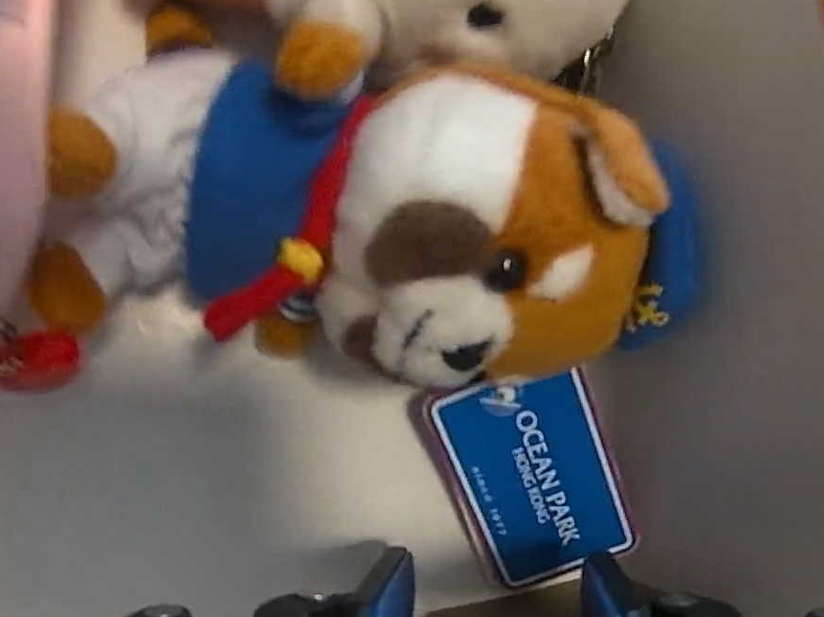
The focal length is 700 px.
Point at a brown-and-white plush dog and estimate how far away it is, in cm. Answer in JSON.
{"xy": [499, 203], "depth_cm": 11.3}
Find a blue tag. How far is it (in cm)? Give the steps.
Pixel: (530, 474)
Edge pixels: (456, 500), (606, 449)
Size in the image = √((606 − 456)² + (500 − 449)²) = 158 px
True size ≈ 4.0 cm
Depth = focal length × true size ÷ size in the image = 700 × 4.0 ÷ 158 = 17.7 cm
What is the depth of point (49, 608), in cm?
13.8
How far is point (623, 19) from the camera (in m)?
0.14
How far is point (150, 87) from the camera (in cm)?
10.4
